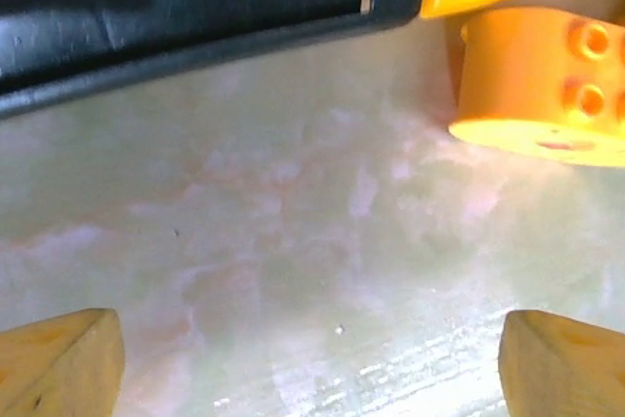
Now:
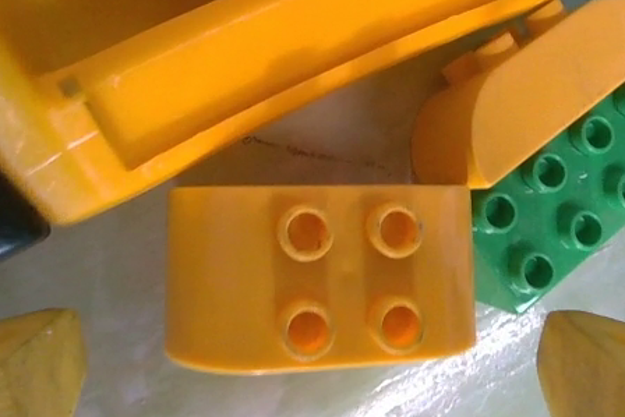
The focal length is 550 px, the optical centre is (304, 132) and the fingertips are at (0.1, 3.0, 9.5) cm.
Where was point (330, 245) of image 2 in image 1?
[607, 54]
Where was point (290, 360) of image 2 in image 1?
[574, 121]
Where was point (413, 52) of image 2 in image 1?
out of view
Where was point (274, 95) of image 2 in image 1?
out of view
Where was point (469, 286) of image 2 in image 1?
out of view
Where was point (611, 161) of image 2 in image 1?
out of view
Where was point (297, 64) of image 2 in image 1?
out of view
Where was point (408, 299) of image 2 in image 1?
out of view
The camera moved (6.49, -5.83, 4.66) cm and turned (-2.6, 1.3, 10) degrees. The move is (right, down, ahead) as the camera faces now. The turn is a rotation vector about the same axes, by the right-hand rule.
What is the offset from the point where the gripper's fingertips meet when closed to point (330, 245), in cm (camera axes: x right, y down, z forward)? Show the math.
Same point in image 1: (607, 54)
Lens distortion: small
Corrected for the turn = (607, 54) rotated by (2.6, -1.3, -10) degrees = (574, -21)
Parallax in y = -21 - 245 = -266 px
Pixels from centre = -21 - 132 = -153 px
Depth = (focal length * move down - pixels from centre * move ahead) / parallax = (550 * (-5.83) - (-153) * 4.66) / (-266) = (-3206.5 - (-712.98)) / (-266) = -2493.52 / (-266) = 9.4 cm
Right of the camera = (x - centre x) * depth / focal length = (330 - 304) * 9.4 / 550 = 0.4 cm
Down from the camera = (y - centre y) * depth / focal length = (245 - 132) * 9.4 / 550 = 1.9 cm
Offset = (right, down, depth) - fingertips = (0.4, 1.9, 9.4) - (0.1, 3.0, 9.5) = (0.3, -1.1, -0.1) cm
Would closing now pinch that exact spot? yes
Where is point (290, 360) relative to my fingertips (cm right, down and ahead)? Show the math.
Same point in image 1: (574, 121)
Lens distortion: small
Corrected for the turn = (574, 121) rotated by (2.6, -1.3, -10) degrees = (552, 51)
Parallax in y = 51 - 360 = -309 px
Pixels from centre = 51 - 132 = -81 px
Depth = (focal length * move down - pixels from centre * move ahead) / parallax = (550 * (-5.83) - (-81) * 4.66) / (-309) = (-3206.5 - (-377.46)) / (-309) = -2829.04 / (-309) = 9.2 cm
Right of the camera = (x - centre x) * depth / focal length = (290 - 304) * 9.2 / 550 = -0.2 cm
Down from the camera = (y - centre y) * depth / focal length = (360 - 132) * 9.2 / 550 = 3.8 cm
Offset = (right, down, depth) - fingertips = (-0.2, 3.8, 9.2) - (0.1, 3.0, 9.5) = (-0.3, 0.8, -0.3) cm
Would closing now pinch that exact spot? yes
